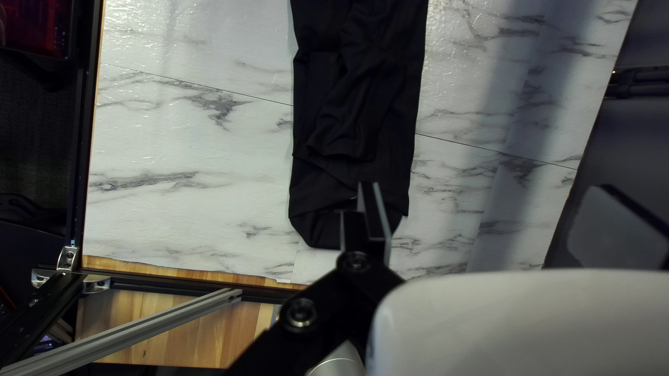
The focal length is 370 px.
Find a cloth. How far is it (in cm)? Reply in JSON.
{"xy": [361, 36], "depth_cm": 48.5}
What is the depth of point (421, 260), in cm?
63.4
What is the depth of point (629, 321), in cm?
6.8
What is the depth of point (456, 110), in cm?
58.1
